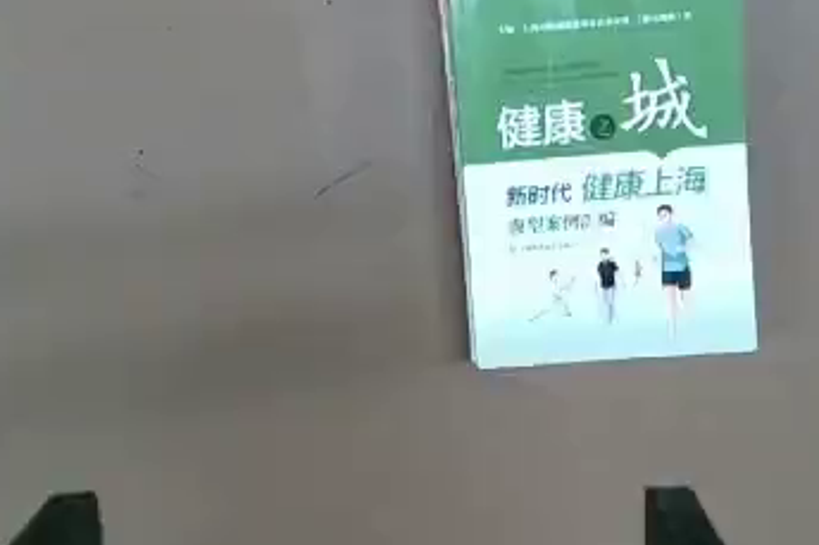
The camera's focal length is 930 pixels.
**Question:** If I'm the end effector, what's the offset to the book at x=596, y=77 from my fingertips?
**Answer:** right by 105 mm, then up by 64 mm, then forward by 404 mm

